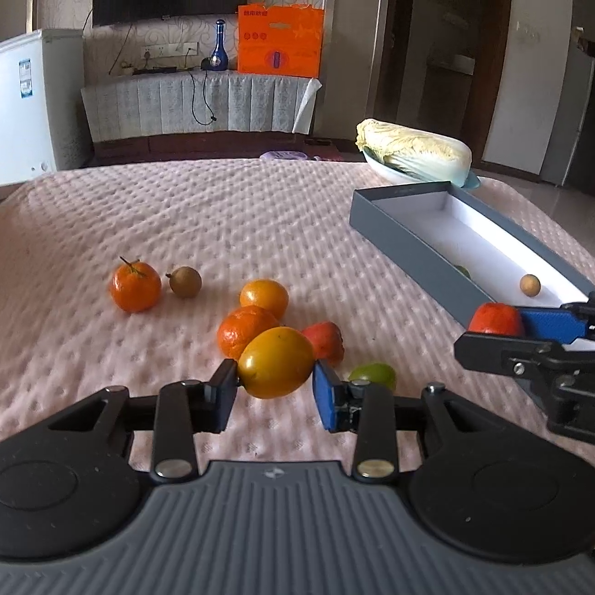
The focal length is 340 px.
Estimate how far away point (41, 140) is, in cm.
126.3
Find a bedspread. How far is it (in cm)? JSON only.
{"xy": [231, 220], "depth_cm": 36.1}
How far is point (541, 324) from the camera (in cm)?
14.0
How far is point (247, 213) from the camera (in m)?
0.376
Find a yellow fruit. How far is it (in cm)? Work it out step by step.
Location: (276, 361)
Opposite edges: (243, 385), (309, 341)
Size in the image = sqrt((309 - 243)^2 + (385 - 341)^2) = 79 px
True size: about 3.6 cm
Depth = focal length * true size / size in the image = 340 * 3.6 / 79 = 15.5 cm
